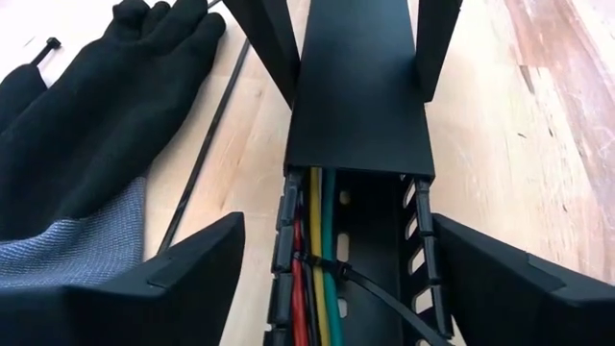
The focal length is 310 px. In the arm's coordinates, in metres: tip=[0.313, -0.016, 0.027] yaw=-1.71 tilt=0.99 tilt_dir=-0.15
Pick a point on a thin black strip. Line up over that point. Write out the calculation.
Thin black strip: pixel (332, 264)
Going straight down, the gripper lands at: (338, 237)
Offset right in the image ≈ -0.003 m
Offset up in the image ≈ -0.009 m
Image right, in the arm's axes = (cos(yaw), sin(yaw)) = (cos(-1.71), sin(-1.71)) = (-0.139, -0.990)
Image up, in the arm's axes = (-sin(yaw), cos(yaw)) = (0.990, -0.139)
Move = offset right * image right + offset up * image up = -0.003 * (-0.139, -0.990) + (-0.009) * (0.990, -0.139) = (-0.008, 0.004) m
Goal = tip + move = (0.313, -0.016) + (-0.008, 0.004) = (0.305, -0.012) m
Length of the move = sqrt((-0.008)^2 + 0.004^2) = 0.009 m
Lined up before moving (within 0.02 m)? 0.009 < 0.02, so yes
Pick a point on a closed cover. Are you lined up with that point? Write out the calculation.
Closed cover: pixel (360, 106)
Going straight down, the gripper lands at: (338, 237)
Offset right in the image ≈ 0.009 m
Offset up in the image ≈ 0.040 m
Image right, in the arm's axes = (cos(yaw), sin(yaw)) = (cos(-1.71), sin(-1.71)) = (-0.139, -0.990)
Image up, in the arm's axes = (-sin(yaw), cos(yaw)) = (0.990, -0.139)
Move = offset right * image right + offset up * image up = 0.009 * (-0.139, -0.990) + 0.040 * (0.990, -0.139) = (0.038, -0.014) m
Goal = tip + move = (0.313, -0.016) + (0.038, -0.014) = (0.351, -0.030) m
Length of the move = sqrt(0.038^2 + (-0.014)^2) = 0.040 m
Lined up (within 0.02 m)? 0.040 >= 0.02, so no
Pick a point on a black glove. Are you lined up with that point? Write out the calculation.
Black glove: pixel (86, 144)
Going straight down, the gripper lands at: (338, 237)
Offset right in the image ≈ -0.122 m
Offset up in the image ≈ 0.056 m
Image right, in the arm's axes = (cos(yaw), sin(yaw)) = (cos(-1.71), sin(-1.71)) = (-0.139, -0.990)
Image up, in the arm's axes = (-sin(yaw), cos(yaw)) = (0.990, -0.139)
Move = offset right * image right + offset up * image up = -0.122 * (-0.139, -0.990) + 0.056 * (0.990, -0.139) = (0.072, 0.113) m
Goal = tip + move = (0.313, -0.016) + (0.072, 0.113) = (0.385, 0.097) m
Length of the move = sqrt(0.072^2 + 0.113^2) = 0.134 m
Lined up (within 0.02 m)? 0.134 >= 0.02, so no
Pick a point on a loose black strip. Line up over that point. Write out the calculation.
Loose black strip: pixel (207, 144)
Going straight down, the gripper lands at: (338, 237)
Offset right in the image ≈ -0.066 m
Offset up in the image ≈ 0.065 m
Image right, in the arm's axes = (cos(yaw), sin(yaw)) = (cos(-1.71), sin(-1.71)) = (-0.139, -0.990)
Image up, in the arm's axes = (-sin(yaw), cos(yaw)) = (0.990, -0.139)
Move = offset right * image right + offset up * image up = -0.066 * (-0.139, -0.990) + 0.065 * (0.990, -0.139) = (0.074, 0.056) m
Goal = tip + move = (0.313, -0.016) + (0.074, 0.056) = (0.387, 0.040) m
Length of the move = sqrt(0.074^2 + 0.056^2) = 0.093 m
Lined up before moving (within 0.02 m)? 0.093 >= 0.02, so no
